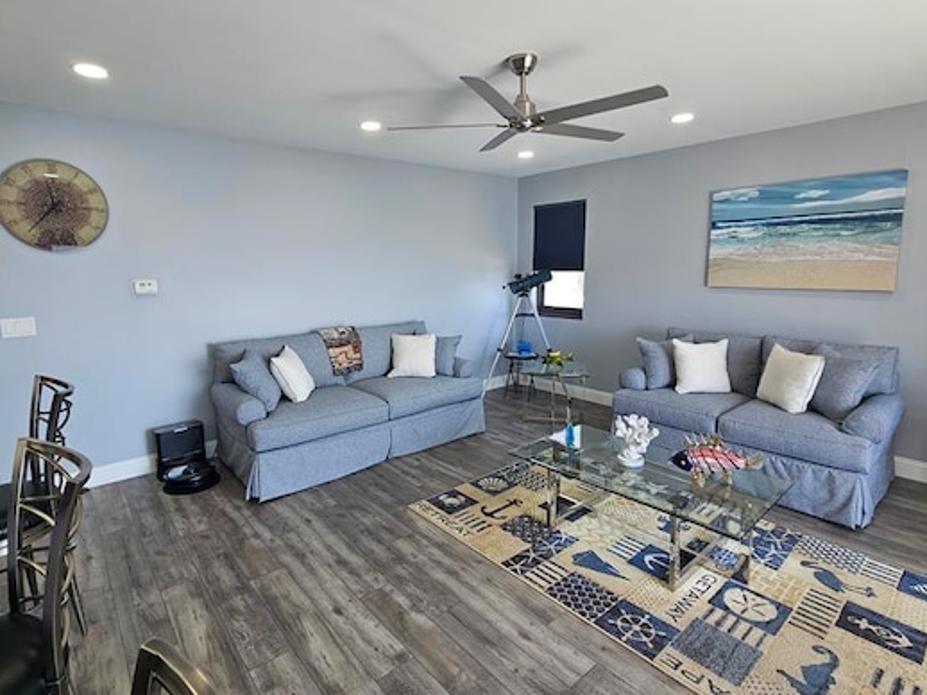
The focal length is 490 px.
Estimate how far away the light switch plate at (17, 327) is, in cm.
306.4
